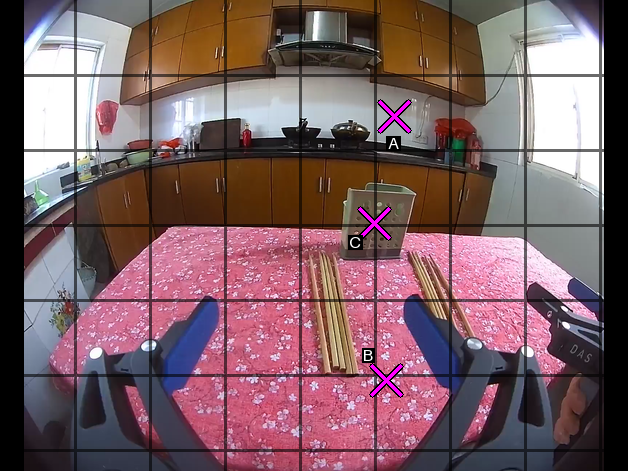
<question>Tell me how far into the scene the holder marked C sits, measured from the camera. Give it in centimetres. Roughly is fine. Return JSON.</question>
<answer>{"answer_cm": 41}</answer>
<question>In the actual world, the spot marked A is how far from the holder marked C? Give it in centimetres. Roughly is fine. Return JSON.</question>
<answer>{"answer_cm": 195}</answer>
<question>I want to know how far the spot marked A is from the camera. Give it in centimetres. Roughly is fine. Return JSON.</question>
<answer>{"answer_cm": 183}</answer>
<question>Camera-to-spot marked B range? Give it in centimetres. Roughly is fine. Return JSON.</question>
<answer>{"answer_cm": 20}</answer>
